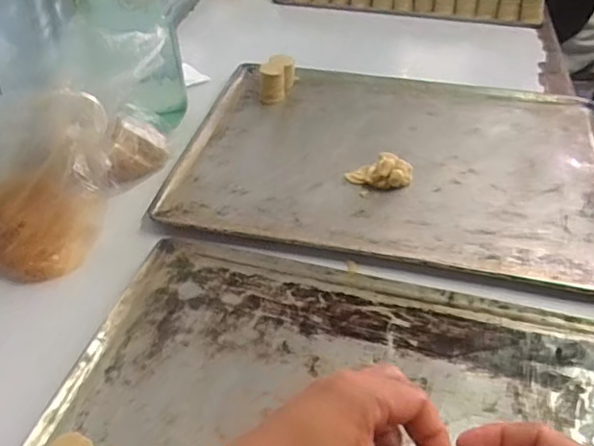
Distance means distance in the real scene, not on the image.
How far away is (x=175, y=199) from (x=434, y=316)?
0.275 meters

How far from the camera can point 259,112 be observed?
70.1cm

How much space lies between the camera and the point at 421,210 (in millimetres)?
567

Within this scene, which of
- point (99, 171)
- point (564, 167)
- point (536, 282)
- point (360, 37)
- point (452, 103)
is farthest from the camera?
point (360, 37)

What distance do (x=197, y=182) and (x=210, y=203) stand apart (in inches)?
1.42

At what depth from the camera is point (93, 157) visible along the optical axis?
0.534 m

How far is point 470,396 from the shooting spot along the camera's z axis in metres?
0.418

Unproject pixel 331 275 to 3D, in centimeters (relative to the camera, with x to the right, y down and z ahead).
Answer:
(3.0, 4.6, 49.9)

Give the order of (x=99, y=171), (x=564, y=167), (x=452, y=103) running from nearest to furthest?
(x=99, y=171), (x=564, y=167), (x=452, y=103)

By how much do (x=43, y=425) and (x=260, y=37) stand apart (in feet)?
2.718

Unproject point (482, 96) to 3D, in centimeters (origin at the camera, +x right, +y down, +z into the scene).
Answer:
(23.9, -16.3, 73.2)

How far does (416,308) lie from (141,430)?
0.767 ft

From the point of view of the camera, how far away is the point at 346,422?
0.914 ft

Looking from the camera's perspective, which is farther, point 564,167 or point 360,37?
point 360,37

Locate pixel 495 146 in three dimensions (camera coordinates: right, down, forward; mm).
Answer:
(230, -88, 655)

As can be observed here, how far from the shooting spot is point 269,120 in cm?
68.4

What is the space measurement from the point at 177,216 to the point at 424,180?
10.26 inches

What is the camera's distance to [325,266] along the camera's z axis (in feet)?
1.657

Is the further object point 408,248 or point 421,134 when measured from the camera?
point 421,134

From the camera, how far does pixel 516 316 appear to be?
0.463m

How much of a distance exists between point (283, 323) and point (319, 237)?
0.097 meters

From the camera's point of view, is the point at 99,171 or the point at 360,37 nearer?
the point at 99,171

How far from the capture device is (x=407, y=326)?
46.2 cm
